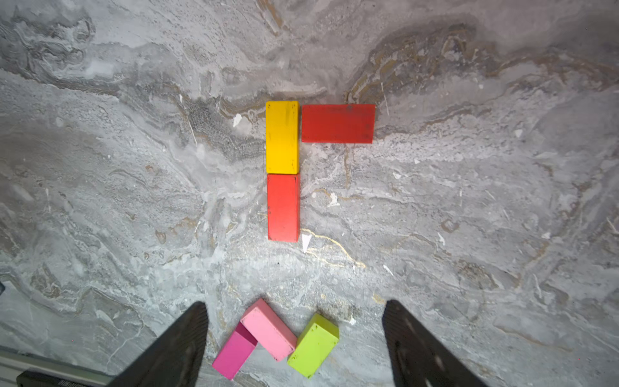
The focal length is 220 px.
1. Does the yellow brick measure less than 0.6 inches from side to side? Answer in JSON.
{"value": false}
